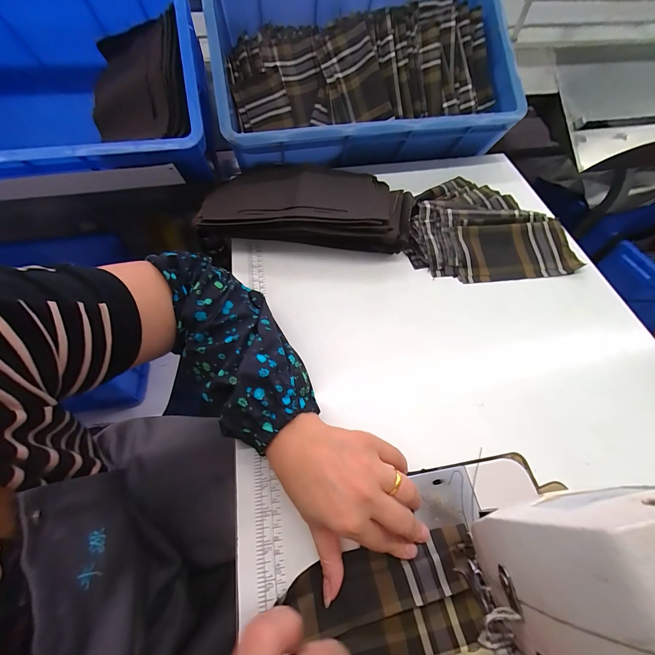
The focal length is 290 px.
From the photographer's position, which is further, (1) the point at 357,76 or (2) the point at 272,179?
(1) the point at 357,76

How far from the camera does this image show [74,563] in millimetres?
211

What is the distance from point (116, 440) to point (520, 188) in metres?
0.81

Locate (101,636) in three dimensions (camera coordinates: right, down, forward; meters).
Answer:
(-0.178, 0.244, 0.229)

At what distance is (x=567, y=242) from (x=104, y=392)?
908 mm

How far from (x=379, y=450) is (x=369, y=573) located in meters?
0.11

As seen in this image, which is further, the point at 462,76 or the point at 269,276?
the point at 462,76

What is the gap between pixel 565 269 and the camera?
430mm

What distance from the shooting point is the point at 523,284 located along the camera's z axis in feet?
1.38

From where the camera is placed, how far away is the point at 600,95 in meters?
0.77

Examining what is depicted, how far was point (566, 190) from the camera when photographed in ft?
3.40

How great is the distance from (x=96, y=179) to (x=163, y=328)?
14.16 inches

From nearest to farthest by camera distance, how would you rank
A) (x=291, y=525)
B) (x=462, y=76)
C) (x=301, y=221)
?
(x=291, y=525), (x=301, y=221), (x=462, y=76)

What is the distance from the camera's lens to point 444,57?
511mm

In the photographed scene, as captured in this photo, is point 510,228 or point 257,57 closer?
point 510,228

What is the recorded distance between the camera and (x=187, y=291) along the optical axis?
29.4cm

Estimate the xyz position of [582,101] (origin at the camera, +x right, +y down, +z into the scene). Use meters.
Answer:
(0.688, -0.609, 0.781)

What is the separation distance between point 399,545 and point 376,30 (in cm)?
73.5

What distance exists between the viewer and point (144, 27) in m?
0.56

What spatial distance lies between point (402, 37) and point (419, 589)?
2.521ft

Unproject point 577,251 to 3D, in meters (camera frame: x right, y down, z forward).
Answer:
(0.391, -0.118, 0.453)

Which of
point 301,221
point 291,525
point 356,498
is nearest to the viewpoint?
point 356,498

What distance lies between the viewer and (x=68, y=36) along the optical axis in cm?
53.9
